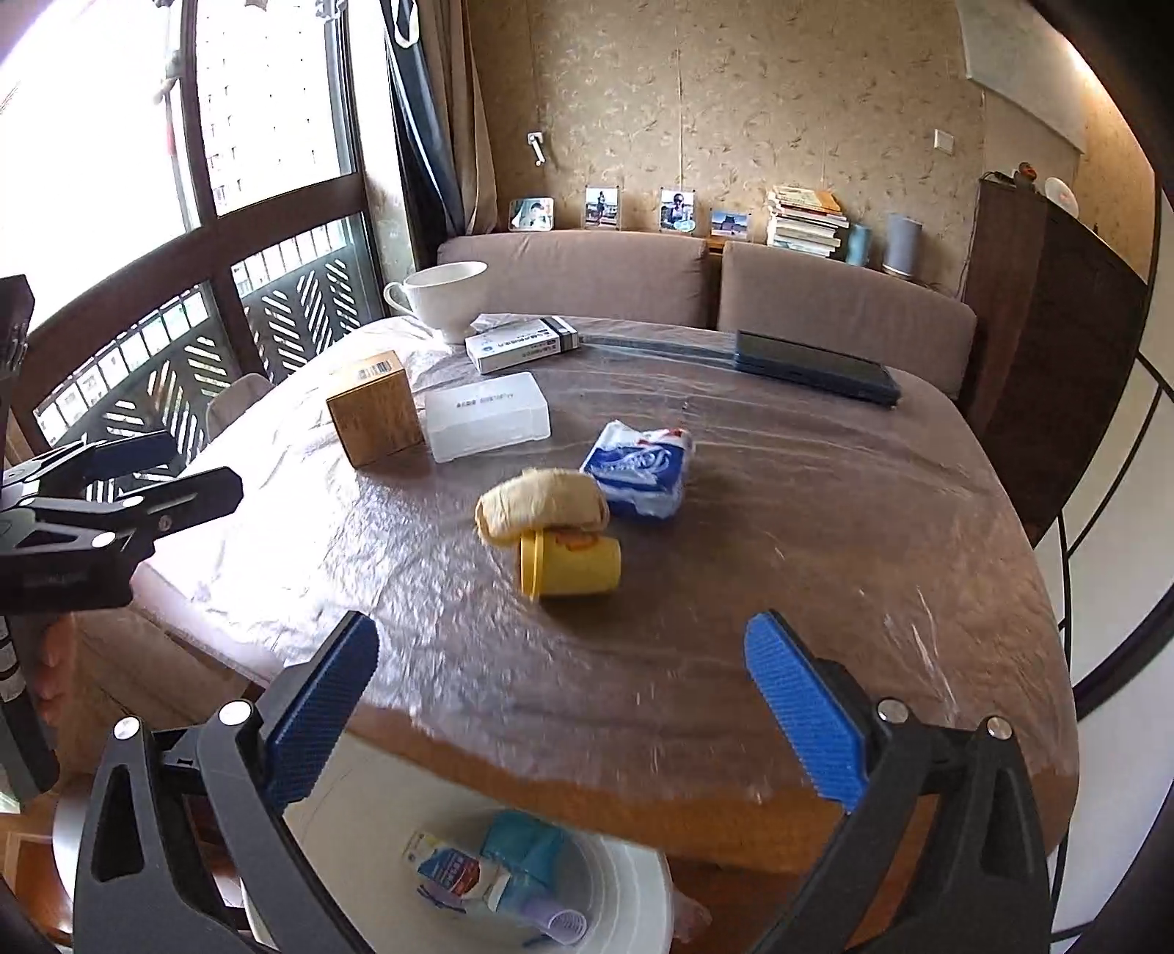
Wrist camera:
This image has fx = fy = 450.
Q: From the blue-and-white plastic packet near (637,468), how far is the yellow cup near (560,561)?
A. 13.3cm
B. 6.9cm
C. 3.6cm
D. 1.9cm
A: B. 6.9cm
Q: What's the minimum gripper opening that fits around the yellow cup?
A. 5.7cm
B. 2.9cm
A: B. 2.9cm
